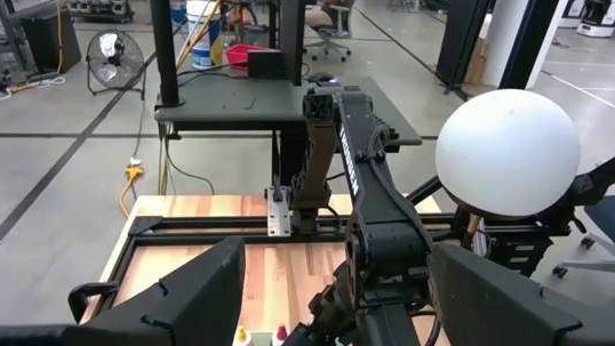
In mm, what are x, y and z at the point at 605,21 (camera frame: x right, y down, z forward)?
(4552, -2320, 5721)

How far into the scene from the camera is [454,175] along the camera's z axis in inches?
22.60

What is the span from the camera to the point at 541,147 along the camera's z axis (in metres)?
0.525

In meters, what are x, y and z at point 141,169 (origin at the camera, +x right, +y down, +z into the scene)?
(-1.152, -0.021, 2.556)

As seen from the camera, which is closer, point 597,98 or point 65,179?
point 65,179

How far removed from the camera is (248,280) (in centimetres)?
72.1

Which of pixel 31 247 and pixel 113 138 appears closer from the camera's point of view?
pixel 31 247

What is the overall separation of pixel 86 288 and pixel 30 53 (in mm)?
4433

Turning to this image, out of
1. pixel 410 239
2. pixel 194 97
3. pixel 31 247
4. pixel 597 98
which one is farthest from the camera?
pixel 597 98

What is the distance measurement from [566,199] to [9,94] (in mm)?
4494

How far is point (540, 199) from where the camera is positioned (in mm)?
532

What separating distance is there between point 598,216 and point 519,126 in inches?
65.34

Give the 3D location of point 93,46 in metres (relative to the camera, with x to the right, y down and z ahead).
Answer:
(-2.104, -1.240, 3.656)

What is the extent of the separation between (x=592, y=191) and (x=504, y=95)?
1.191ft

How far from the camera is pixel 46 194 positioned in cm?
231.1

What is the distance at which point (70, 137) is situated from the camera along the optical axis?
2.943 meters

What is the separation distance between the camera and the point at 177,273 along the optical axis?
0.077m

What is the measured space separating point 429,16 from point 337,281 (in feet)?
22.648

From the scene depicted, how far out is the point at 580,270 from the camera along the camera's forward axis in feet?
6.489

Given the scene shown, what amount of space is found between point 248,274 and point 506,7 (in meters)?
4.524

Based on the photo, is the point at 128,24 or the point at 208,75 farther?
the point at 128,24

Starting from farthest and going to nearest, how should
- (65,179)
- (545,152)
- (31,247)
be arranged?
(65,179) > (31,247) > (545,152)

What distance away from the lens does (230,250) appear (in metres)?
0.092
